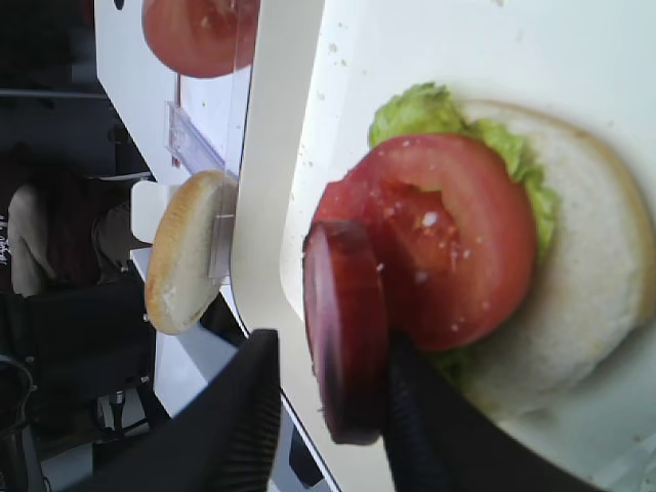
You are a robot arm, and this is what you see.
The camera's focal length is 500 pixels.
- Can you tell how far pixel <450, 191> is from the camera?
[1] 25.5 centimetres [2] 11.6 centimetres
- 2
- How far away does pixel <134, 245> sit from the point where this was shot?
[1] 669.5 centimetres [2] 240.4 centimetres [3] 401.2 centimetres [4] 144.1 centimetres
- 4
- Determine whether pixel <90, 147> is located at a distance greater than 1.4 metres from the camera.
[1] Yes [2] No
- 1
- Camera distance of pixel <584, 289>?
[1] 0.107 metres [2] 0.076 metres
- 1
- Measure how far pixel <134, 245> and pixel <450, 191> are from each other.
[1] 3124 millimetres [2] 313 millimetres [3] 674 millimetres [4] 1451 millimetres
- 4
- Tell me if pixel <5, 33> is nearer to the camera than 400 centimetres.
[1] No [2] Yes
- 2
